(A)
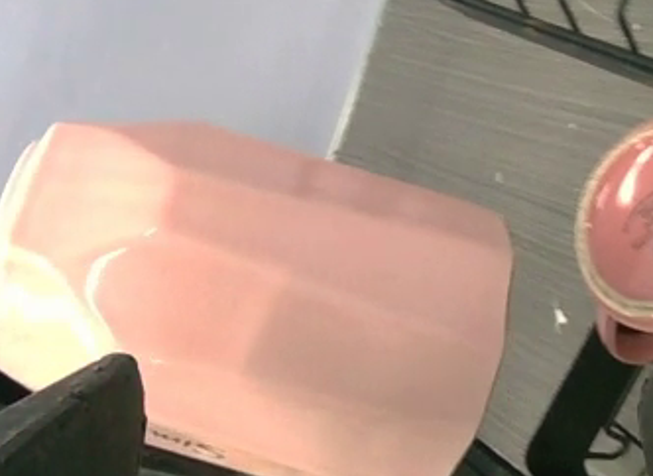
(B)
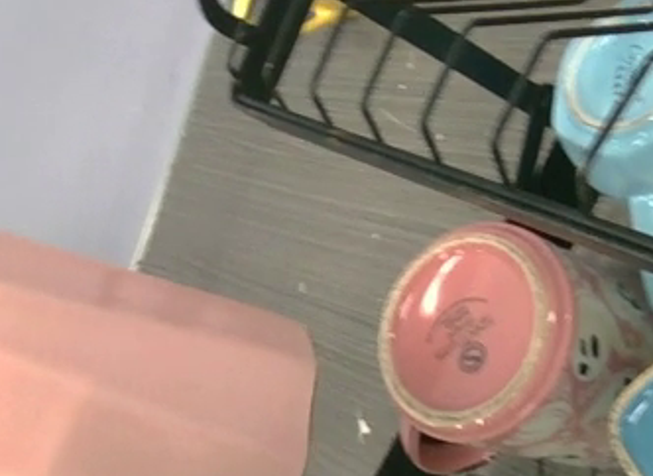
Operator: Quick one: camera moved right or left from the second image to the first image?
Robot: Left.
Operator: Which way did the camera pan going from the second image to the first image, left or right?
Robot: Left.
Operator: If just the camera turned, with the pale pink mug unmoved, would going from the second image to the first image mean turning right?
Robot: No.
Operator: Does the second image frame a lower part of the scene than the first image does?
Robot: No.
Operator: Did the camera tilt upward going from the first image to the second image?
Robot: Yes.
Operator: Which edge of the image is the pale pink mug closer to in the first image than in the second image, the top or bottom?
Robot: Top.
